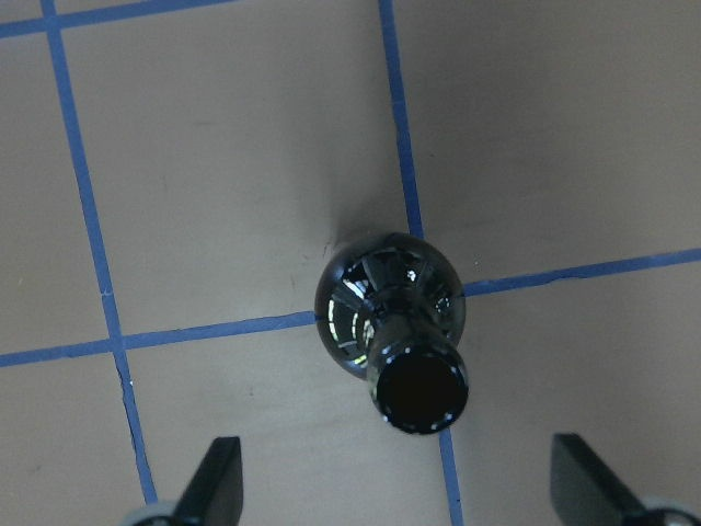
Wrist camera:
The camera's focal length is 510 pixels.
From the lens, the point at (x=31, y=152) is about 37.2 cm away.
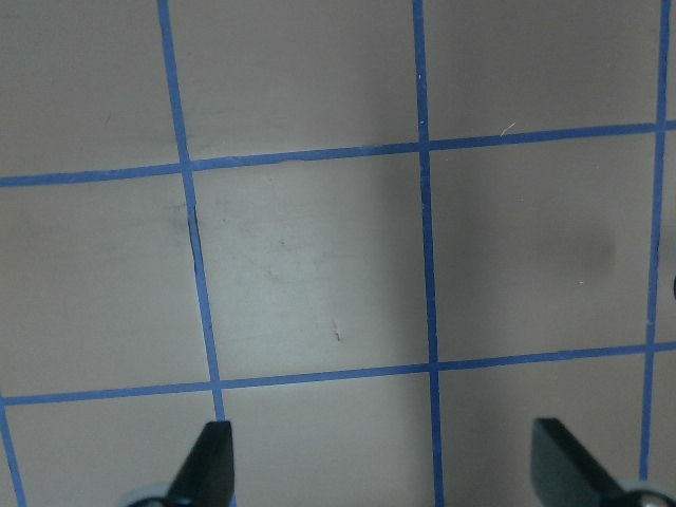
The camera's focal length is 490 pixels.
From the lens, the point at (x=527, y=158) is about 49.6 cm away.
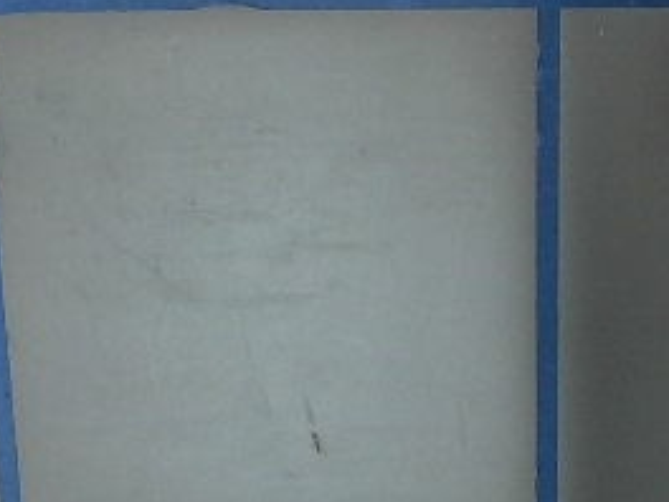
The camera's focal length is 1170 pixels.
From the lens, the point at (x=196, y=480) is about 54.2 cm away.
